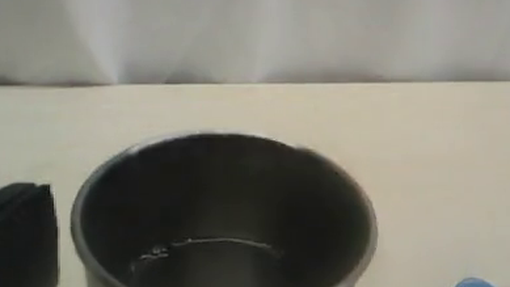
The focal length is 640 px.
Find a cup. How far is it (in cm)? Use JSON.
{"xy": [224, 245], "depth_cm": 24.7}
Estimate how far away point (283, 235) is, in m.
0.24
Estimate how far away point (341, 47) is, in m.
0.62
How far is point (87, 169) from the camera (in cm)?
46.0
